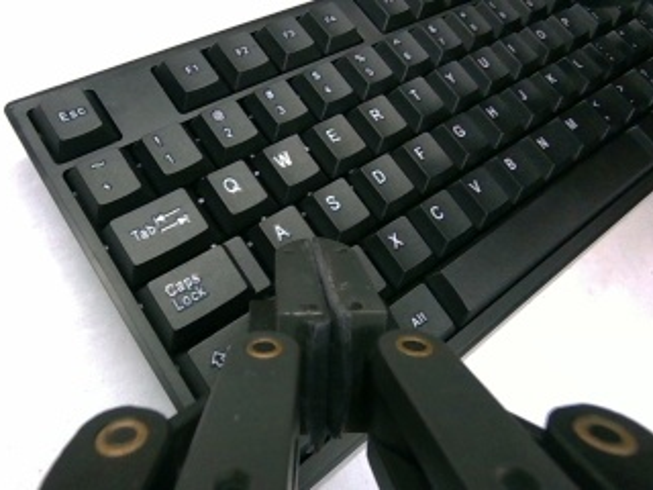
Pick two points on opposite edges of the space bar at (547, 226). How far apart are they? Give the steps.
True size ~ 1.6 cm
Edges: (529, 202), (560, 243)
Size in pixels = sqrt((560 - 529)**2 + (243 - 202)**2) = 51 px
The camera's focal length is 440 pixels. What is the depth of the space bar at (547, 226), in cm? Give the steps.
Depth = focal length * true size / size in pixels = 440 * 1.6 / 51 = 13.8 cm
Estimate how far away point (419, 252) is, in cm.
12.8
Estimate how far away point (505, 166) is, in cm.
14.8
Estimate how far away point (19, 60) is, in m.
0.149
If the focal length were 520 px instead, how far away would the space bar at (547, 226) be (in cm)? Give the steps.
Depth = focal length * true size / size in pixels = 520 * 1.6 / 51 = 16.3 cm
